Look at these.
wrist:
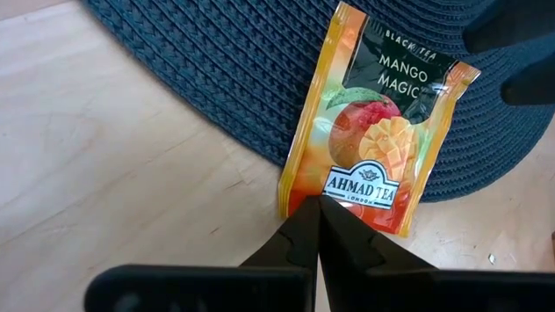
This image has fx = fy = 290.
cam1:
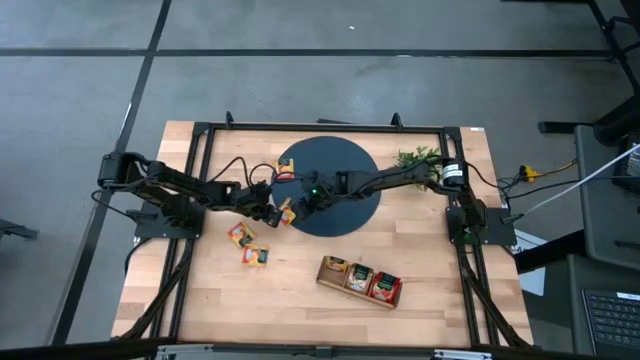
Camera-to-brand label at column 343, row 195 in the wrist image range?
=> roughly 11.0 centimetres
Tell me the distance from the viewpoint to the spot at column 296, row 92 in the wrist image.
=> roughly 11.1 centimetres
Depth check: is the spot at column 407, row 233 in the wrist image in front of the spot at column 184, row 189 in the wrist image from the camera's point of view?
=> no
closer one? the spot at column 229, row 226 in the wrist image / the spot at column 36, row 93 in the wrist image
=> the spot at column 36, row 93 in the wrist image
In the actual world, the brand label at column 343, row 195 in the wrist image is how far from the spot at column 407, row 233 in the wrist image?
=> roughly 3.7 centimetres
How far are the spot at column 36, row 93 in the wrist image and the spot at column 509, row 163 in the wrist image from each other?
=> roughly 22.6 centimetres
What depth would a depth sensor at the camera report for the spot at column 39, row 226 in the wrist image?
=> roughly 7.6 centimetres
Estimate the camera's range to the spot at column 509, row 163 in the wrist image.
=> roughly 16.9 centimetres
